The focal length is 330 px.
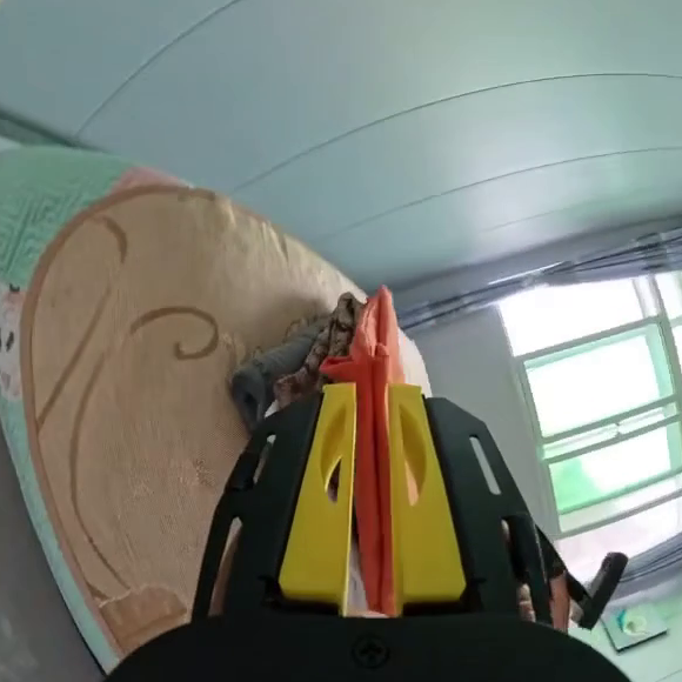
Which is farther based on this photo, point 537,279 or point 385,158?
point 537,279

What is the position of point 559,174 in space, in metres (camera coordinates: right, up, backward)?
(1.159, 0.970, -1.482)

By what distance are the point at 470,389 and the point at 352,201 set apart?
1.95 meters

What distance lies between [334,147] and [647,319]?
312.8 centimetres

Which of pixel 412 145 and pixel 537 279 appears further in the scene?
pixel 537 279

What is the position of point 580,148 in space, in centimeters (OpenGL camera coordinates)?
(114.5, 102.1, -125.4)

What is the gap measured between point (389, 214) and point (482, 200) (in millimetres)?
548

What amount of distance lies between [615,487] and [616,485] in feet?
0.09

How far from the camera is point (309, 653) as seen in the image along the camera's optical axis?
3.9cm

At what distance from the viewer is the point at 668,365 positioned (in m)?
2.16

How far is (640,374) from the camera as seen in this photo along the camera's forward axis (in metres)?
2.31

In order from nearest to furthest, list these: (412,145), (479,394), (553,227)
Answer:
(412,145)
(553,227)
(479,394)

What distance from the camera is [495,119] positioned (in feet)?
3.52

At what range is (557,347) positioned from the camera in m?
2.54

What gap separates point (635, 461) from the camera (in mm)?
2234

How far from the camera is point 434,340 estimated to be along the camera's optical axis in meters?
2.87

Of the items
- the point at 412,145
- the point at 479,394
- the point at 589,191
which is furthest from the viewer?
the point at 479,394

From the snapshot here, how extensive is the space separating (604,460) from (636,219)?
2.29 metres

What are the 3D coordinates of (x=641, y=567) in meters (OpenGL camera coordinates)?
(2.852, -2.040, -1.795)

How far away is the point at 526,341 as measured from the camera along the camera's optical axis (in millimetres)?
2636

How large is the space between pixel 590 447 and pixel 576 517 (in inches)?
28.07

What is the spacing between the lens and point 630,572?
182.8 cm
